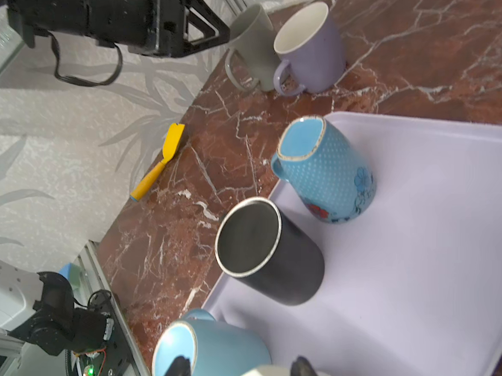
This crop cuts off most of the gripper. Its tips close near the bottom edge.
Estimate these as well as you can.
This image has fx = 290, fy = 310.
Input: in gripper-cam coordinates, is the lavender mug located at (307, 45) an up move or a down move?
Output: Up
Input: Sideways distance, fingertips to the lavender mug located at (307, 45)? No need to be exact.
Output: Right by 10 cm
Input: Tell me whether the black mug located at (267, 254) sits left of the fingers. Answer yes or no.
Output: No
Input: In this wrist-cam shot, is the lilac tray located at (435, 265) on the left or the right side of the fingers?
Output: Right
Input: How far must the jaws travel forward to reach the level of the black mug located at (267, 254)? No need to be exact.
Output: 15 cm
